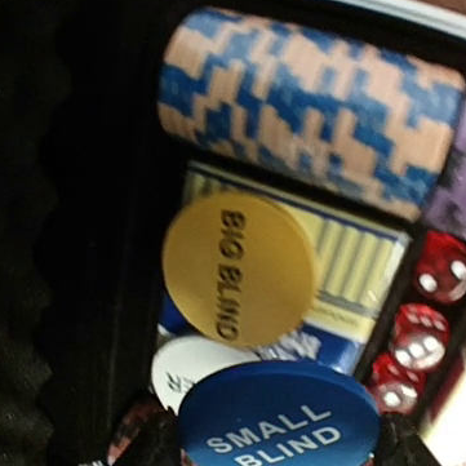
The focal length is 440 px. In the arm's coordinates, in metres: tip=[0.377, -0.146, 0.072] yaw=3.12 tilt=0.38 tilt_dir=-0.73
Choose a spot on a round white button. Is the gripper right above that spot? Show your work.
Round white button: pixel (187, 363)
Spot straight below the gripper: (277, 435)
Offset right in the image ≈ -0.041 m
Offset up in the image ≈ -0.005 m (measured in the arm's xy plane; from this camera angle, the point appears above the landing spot)
Image right, in the arm's axes = (cos(yaw), sin(yaw)) = (cos(3.12), sin(3.12)) = (-1.000, 0.022)
Image up, in the arm's axes = (-sin(yaw), cos(yaw)) = (-0.022, -1.000)
Move = offset right × image right + offset up × image up = -0.041 × (-1.000, 0.022) + (-0.005) × (-0.022, -1.000) = (0.041, 0.004) m
New position = tip + move = (0.377, -0.146) + (0.041, 0.004) = (0.418, -0.142) m
Distance to move = √(0.041² + 0.004²) = 0.041 m
Lined up (within 0.02 m)? 0.041 ≥ 0.02, so no
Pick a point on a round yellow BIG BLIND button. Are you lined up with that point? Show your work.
Round yellow BIG BLIND button: pixel (236, 269)
Spot straight below the gripper: (277, 435)
Offset right in the image ≈ -0.022 m
Offset up in the image ≈ 0.031 m
Image right, in the arm's axes = (cos(yaw), sin(yaw)) = (cos(3.12), sin(3.12)) = (-1.000, 0.022)
Image up, in the arm's axes = (-sin(yaw), cos(yaw)) = (-0.022, -1.000)
Move = offset right × image right + offset up × image up = -0.022 × (-1.000, 0.022) + 0.031 × (-0.022, -1.000) = (0.021, -0.031) m
New position = tip + move = (0.377, -0.146) + (0.021, -0.031) = (0.398, -0.177) m
Distance to move = √(0.021² + (-0.031)²) = 0.037 m
Lined up (within 0.02 m)? 0.037 ≥ 0.02, so no
